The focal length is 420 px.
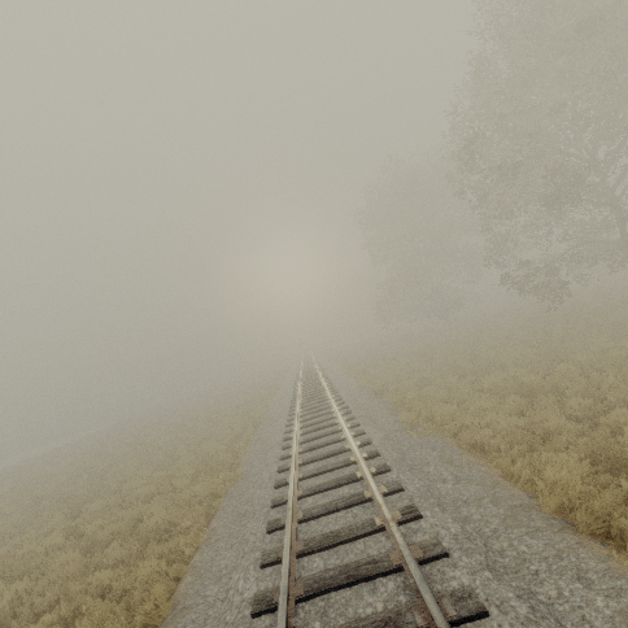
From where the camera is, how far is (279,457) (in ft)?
38.9

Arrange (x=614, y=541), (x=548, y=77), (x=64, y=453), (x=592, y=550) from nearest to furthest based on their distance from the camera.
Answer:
1. (x=592, y=550)
2. (x=614, y=541)
3. (x=548, y=77)
4. (x=64, y=453)

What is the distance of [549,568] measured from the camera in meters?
4.67

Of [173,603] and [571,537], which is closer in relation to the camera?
[571,537]

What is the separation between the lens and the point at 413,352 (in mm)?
29430

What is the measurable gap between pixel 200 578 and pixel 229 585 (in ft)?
2.67

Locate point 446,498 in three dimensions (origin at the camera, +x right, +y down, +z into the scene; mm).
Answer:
(2126, 2999, 6858)

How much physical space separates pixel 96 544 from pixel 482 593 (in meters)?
10.2

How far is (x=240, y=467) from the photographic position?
506 inches

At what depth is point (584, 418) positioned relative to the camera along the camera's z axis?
368 inches

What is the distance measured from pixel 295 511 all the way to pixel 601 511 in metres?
4.61

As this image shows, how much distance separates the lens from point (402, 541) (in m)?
5.28

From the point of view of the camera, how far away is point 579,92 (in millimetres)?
17834

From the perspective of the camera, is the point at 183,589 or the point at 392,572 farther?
the point at 183,589

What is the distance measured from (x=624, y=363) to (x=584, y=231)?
787 inches

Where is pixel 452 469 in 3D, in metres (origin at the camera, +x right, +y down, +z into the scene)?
(2.58, 2.94, 8.00)

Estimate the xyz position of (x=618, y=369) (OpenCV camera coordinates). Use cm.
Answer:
(818, 151, 1174)

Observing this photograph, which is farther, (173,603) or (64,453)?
(64,453)

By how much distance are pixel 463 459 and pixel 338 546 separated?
10.2 ft

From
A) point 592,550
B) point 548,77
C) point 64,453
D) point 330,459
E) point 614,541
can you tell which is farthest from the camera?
point 64,453

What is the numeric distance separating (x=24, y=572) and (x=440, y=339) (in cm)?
2856

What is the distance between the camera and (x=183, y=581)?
687cm
